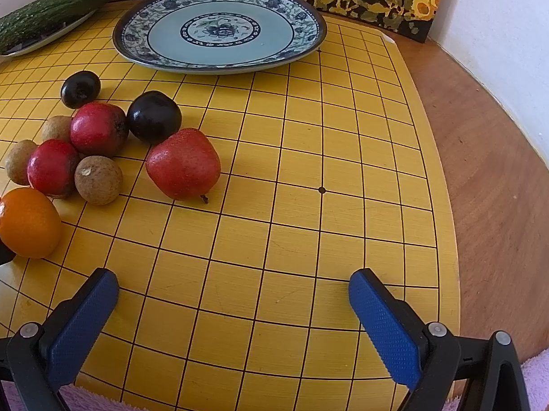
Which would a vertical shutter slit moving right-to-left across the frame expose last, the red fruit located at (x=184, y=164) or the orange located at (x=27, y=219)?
the orange
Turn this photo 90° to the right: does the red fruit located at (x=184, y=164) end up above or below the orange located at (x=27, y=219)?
below
